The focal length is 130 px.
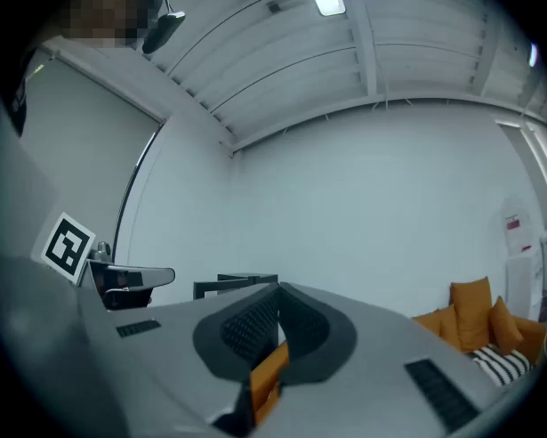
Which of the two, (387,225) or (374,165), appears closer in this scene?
(387,225)

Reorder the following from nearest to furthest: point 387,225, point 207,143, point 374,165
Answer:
1. point 387,225
2. point 374,165
3. point 207,143

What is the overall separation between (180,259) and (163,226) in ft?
1.090

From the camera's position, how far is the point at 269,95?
1.218 m

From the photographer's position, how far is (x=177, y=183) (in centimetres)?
113.0

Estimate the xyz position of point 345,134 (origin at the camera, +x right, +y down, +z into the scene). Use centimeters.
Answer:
(75.1, -88.2, 116.4)

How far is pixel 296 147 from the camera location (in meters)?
1.426

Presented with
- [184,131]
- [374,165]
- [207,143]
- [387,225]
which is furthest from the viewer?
[207,143]

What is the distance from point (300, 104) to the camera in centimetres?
129.0

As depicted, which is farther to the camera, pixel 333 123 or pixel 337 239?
pixel 333 123

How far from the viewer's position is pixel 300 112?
4.558 ft

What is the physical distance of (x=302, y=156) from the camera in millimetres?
1349

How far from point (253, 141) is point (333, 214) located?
1.433 m

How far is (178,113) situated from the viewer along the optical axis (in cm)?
109.8

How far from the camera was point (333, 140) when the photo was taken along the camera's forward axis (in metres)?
1.216

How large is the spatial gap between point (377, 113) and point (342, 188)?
1068 millimetres

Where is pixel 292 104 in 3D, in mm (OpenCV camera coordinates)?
(215, -1362, 1300)

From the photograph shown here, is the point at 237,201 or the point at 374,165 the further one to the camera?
the point at 237,201

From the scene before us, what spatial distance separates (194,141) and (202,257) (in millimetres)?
1310

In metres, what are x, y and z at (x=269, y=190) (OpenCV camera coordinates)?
(-0.049, -0.305, 1.441)

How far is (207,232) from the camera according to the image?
1372mm

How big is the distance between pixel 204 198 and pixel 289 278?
1.202m

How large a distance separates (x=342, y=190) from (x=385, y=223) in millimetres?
436
